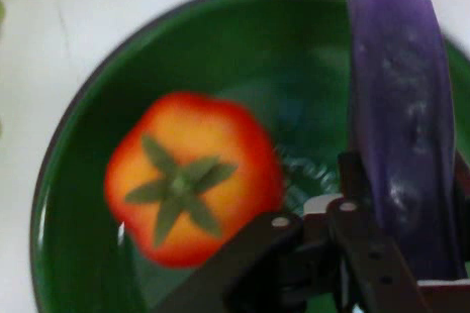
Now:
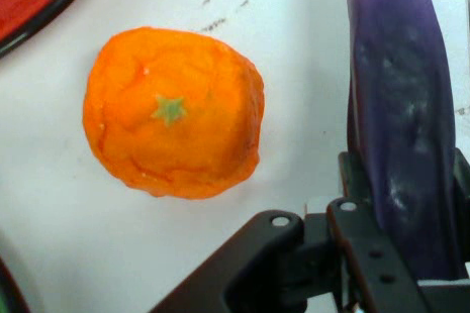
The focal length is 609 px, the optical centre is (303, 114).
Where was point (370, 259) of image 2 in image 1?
on the gripper
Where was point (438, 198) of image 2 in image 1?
moved
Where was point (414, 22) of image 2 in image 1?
moved
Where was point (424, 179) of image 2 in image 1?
moved
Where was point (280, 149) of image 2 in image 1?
out of view
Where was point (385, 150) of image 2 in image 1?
moved
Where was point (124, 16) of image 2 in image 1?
out of view
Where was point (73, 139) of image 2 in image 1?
out of view
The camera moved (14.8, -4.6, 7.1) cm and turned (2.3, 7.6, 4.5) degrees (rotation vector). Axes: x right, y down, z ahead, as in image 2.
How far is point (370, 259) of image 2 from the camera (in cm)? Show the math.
Match in image 1: it moves with the camera, so can't triangulate
Depth ≈ 11.8 cm
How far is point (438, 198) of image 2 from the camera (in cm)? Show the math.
Match in image 1: it moved, so can't triangulate
Depth ≈ 16.4 cm
